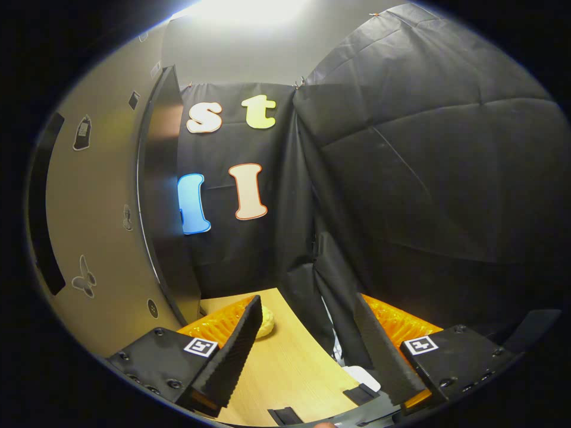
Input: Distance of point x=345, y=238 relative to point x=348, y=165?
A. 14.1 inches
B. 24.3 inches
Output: A
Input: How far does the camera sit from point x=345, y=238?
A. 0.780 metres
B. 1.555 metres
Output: A
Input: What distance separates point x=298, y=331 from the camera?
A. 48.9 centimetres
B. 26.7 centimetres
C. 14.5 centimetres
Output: A
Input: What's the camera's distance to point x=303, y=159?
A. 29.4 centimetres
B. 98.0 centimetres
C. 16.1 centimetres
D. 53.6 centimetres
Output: B
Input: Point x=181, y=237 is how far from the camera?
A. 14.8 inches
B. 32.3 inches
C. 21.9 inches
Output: C
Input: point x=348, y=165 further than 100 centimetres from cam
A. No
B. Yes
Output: A
